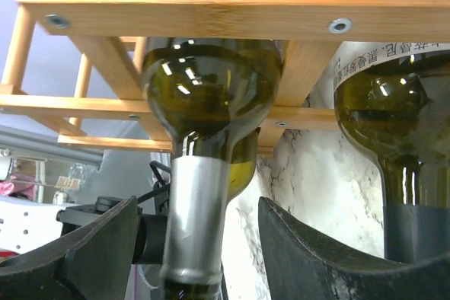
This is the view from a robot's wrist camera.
how far do I still have to push forward to be even with the bottle @ (391, 85)
[1] 1 centimetre
[2] 3 centimetres
[3] 2 centimetres
2

find the forward offset of the orange-tan wooden lattice wine rack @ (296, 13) from the fingertips along the tool axis
Use centimeters.
2 centimetres.

Could you tell me how far to the left or right the orange-tan wooden lattice wine rack is from the fingers?
[1] right 4 centimetres
[2] left 4 centimetres
1

which way to nudge the arm for the bottle @ (391, 85), left or right
[1] left
[2] right
2

